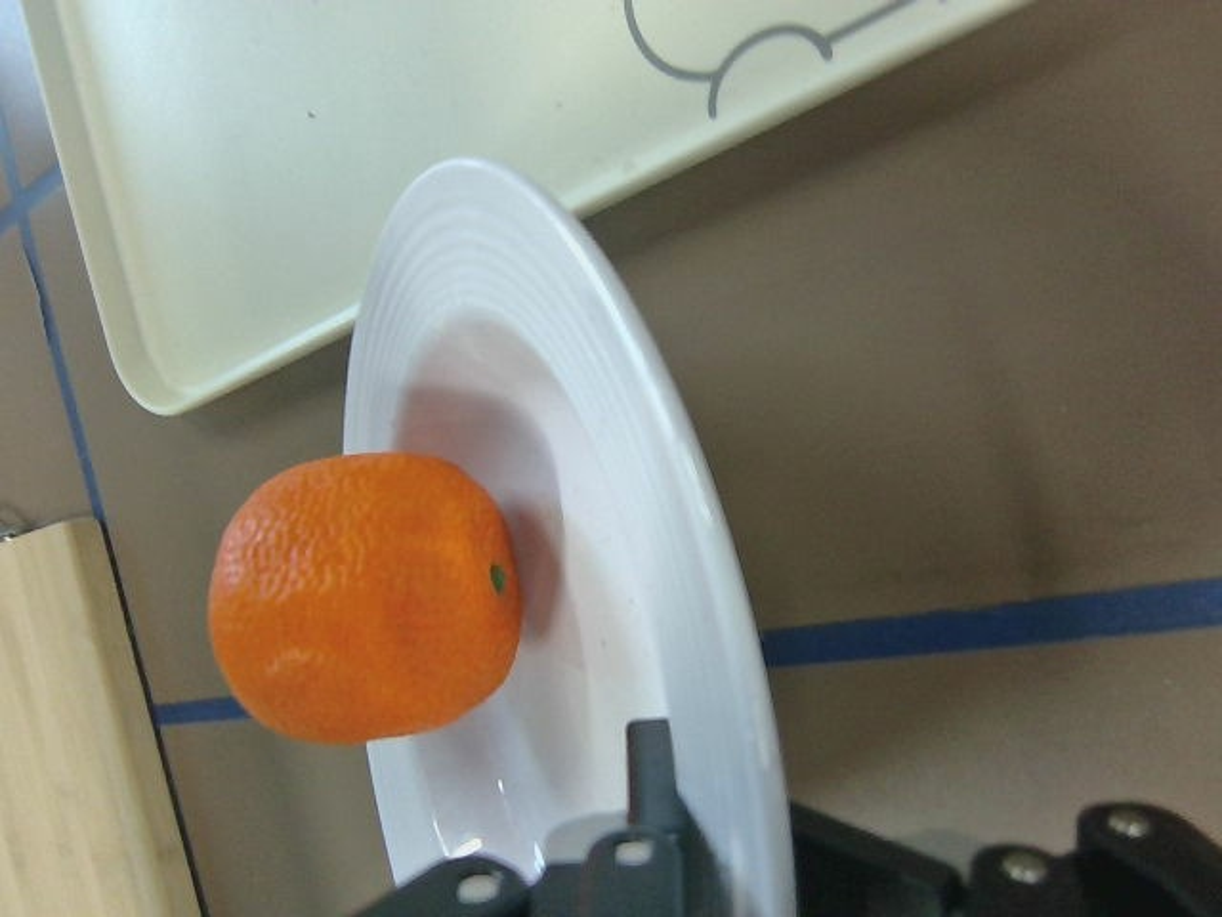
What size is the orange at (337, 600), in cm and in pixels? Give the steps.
True size ~ 6.5 cm
Edges: (208, 622), (513, 571)
Size in the image = sqrt((513 - 208)**2 + (622 - 571)**2) = 309 px
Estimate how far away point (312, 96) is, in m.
0.29
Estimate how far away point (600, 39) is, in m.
0.23
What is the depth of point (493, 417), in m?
0.19
